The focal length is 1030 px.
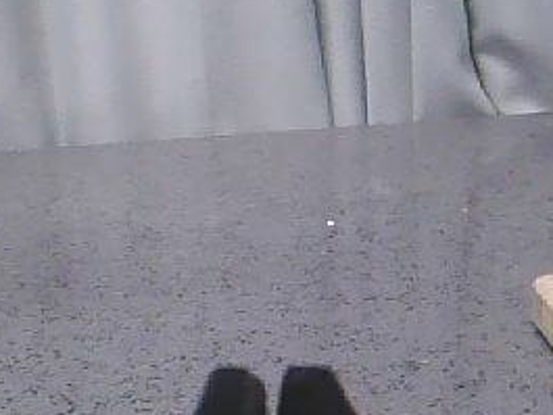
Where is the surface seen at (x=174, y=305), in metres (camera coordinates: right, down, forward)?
(-0.043, 0.041, 0.439)

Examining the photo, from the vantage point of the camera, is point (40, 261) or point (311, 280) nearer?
point (311, 280)

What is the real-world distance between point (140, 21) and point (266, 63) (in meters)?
0.090

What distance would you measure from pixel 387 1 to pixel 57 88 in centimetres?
23.6

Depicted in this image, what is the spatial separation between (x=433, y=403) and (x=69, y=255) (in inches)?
8.86

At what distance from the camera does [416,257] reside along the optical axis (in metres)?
0.475

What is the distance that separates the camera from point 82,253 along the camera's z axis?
1.667 feet

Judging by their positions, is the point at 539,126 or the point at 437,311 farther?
the point at 539,126

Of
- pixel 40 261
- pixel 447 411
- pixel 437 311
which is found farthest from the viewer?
pixel 40 261

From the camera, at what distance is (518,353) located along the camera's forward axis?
14.88 inches

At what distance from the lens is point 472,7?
2.348 ft

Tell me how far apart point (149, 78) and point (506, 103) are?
0.839 ft

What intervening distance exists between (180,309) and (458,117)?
351 millimetres

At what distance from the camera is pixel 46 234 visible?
539 mm

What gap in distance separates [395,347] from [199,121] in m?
0.364

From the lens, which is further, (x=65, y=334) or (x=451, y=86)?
(x=451, y=86)

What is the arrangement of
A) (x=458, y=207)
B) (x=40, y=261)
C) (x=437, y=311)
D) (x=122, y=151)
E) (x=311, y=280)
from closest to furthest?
(x=437, y=311) < (x=311, y=280) < (x=40, y=261) < (x=458, y=207) < (x=122, y=151)

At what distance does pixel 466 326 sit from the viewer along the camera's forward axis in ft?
1.317

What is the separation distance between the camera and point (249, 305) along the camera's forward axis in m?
0.434

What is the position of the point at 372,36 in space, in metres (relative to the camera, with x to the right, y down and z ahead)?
(0.066, -0.118, 0.705)

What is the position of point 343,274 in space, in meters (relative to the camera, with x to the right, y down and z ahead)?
(0.030, 0.030, 0.461)

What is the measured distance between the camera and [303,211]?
0.547 m

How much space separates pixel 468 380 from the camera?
1.181 feet
